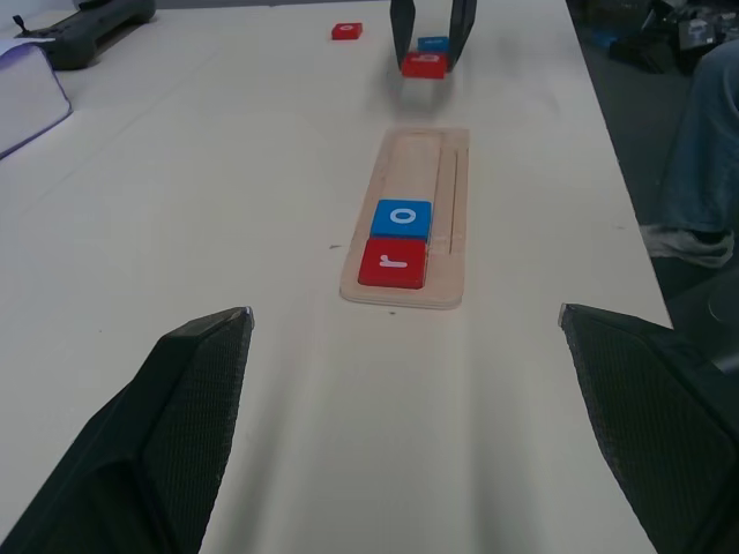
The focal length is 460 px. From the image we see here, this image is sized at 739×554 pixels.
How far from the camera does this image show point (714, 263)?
99.4cm

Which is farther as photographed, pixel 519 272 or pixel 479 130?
pixel 479 130

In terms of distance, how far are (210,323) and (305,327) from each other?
4.81 inches

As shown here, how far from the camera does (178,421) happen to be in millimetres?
66

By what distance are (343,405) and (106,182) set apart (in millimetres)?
247

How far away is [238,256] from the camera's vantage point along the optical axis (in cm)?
24.5

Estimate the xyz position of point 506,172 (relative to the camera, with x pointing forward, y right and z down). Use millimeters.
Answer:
(282, 85, -66)

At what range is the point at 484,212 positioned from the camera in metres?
0.256

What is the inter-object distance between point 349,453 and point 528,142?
0.238 m

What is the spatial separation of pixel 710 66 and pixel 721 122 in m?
0.111

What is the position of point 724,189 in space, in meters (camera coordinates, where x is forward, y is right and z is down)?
(0.910, 0.720, -0.180)

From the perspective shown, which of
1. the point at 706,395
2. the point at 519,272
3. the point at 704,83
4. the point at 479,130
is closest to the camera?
the point at 706,395

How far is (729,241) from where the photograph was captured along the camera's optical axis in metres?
0.975

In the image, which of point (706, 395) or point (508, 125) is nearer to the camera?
point (706, 395)

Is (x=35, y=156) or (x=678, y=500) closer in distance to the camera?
(x=678, y=500)

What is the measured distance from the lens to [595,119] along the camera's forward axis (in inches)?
12.69

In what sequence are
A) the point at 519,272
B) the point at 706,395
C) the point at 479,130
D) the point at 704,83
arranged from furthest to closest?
the point at 704,83 > the point at 479,130 > the point at 519,272 > the point at 706,395

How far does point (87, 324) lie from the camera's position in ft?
0.717

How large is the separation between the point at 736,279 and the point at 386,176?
266mm

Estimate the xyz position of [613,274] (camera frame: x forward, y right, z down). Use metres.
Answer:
(0.218, 0.118, -0.002)

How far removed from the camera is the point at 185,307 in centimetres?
22.2

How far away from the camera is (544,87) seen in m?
0.363

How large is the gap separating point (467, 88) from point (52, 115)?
1.147ft
